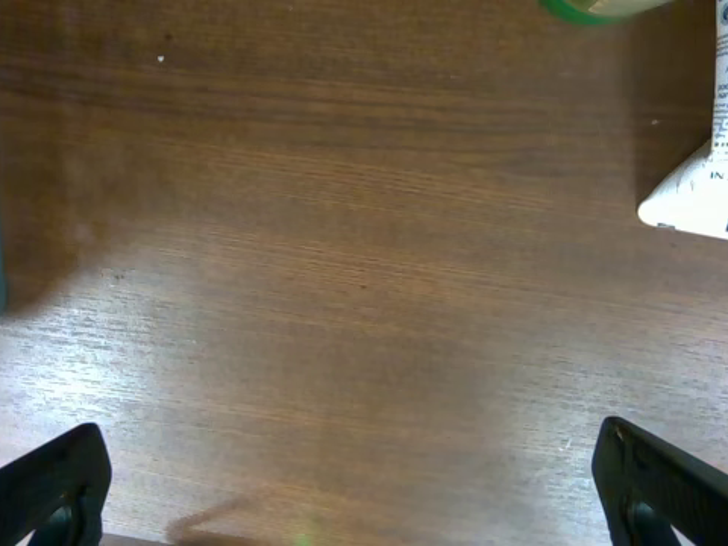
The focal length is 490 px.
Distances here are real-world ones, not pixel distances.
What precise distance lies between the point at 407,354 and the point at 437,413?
44 mm

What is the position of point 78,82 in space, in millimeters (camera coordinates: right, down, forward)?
(-151, -101, 255)

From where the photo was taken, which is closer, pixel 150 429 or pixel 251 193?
pixel 251 193

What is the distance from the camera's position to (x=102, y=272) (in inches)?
11.38

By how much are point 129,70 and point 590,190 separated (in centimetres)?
24.6

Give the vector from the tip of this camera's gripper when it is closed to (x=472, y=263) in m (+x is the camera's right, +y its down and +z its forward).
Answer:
(0.062, -0.039, 0.175)

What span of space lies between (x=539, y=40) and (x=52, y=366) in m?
0.342

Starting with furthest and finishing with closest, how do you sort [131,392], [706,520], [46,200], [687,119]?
1. [131,392]
2. [46,200]
3. [687,119]
4. [706,520]

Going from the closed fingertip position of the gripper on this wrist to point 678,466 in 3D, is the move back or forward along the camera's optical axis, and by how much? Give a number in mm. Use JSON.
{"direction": "back", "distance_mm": 22}

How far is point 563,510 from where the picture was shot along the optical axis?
0.317 m

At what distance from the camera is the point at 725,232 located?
0.218 meters

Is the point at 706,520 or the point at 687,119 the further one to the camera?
the point at 687,119

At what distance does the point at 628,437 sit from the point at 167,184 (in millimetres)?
253

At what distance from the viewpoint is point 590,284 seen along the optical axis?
0.883ft

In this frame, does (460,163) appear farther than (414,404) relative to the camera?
No

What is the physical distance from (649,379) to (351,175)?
0.678 feet

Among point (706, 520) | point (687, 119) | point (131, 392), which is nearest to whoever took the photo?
point (706, 520)

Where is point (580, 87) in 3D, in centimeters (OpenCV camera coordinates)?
(10.4, -9.0, 23.8)

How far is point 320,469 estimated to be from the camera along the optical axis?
0.322 metres

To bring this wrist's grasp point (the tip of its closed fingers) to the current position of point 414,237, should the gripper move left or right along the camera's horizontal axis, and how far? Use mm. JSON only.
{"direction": "right", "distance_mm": 30}

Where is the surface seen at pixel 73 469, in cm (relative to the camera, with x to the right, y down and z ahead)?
(-5.2, 3.5, 8.6)

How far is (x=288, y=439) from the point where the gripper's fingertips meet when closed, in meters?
0.237

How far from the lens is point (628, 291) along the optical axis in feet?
0.882

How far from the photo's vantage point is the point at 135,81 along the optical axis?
0.253m

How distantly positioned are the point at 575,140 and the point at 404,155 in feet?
0.280

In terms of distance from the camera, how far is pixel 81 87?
25.6 cm

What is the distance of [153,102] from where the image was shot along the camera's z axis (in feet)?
0.839
